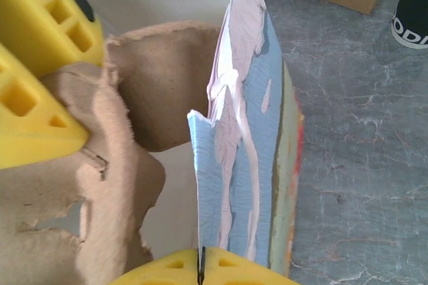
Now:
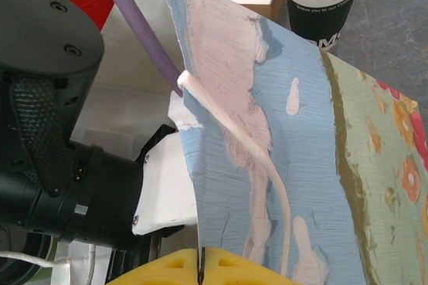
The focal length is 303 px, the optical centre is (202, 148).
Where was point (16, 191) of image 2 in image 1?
moved
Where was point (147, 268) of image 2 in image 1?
on the gripper
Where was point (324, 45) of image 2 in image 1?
[427, 42]
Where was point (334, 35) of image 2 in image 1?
out of view
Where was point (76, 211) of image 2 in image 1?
moved
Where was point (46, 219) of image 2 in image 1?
moved
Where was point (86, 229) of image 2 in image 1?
moved
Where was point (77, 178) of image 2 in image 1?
moved
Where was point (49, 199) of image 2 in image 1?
moved
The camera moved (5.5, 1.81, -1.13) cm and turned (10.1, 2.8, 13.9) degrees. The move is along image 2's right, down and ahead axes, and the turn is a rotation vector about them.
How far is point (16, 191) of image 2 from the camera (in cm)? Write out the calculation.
In image 1: it moved, so can't triangulate
Depth by eye ≈ 14.8 cm
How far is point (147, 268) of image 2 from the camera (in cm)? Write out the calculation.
In image 1: it moves with the camera, so can't triangulate
Depth by eye ≈ 7.7 cm
